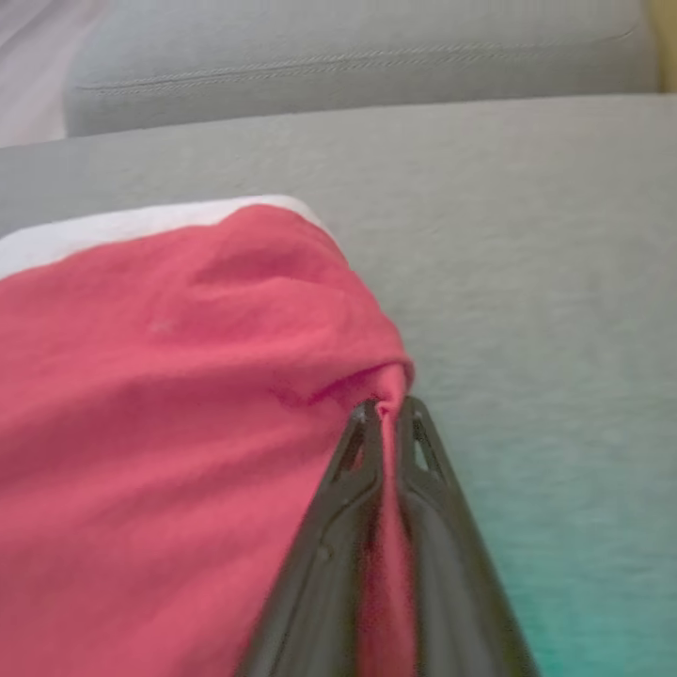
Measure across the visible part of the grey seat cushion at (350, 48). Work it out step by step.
Real span: about 53.1 cm
Endpoints: (71, 70), (648, 25)
Apparent span = sqrt((648 - 71)^2 + (70 - 25)^2) = 579 px
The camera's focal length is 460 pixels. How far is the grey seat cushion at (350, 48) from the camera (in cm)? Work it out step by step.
Depth = focal length * real span / apparent span = 460 * 53.1 / 579 = 42.2 cm
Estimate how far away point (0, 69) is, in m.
1.341
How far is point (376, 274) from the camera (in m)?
0.182
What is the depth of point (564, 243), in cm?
18.7
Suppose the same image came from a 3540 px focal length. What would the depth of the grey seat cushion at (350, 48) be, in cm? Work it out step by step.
Depth = focal length * real span / apparent span = 3540 * 53.1 / 579 = 324.7 cm
